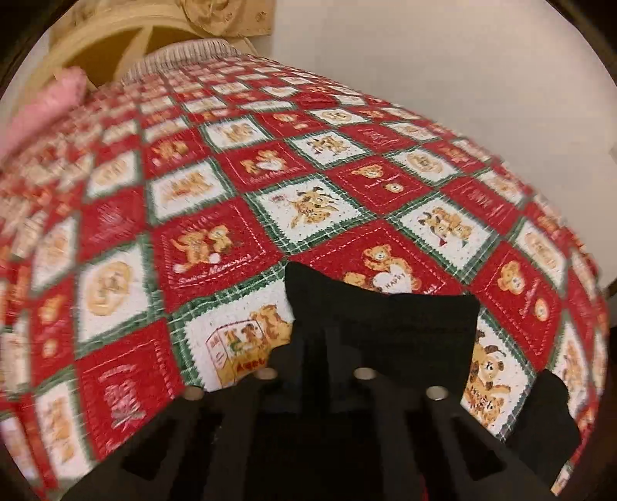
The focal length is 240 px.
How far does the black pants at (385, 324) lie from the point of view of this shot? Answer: Around 13.1 cm
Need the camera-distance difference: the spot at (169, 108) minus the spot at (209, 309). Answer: Around 22.0 cm
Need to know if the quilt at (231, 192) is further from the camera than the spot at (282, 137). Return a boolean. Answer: False
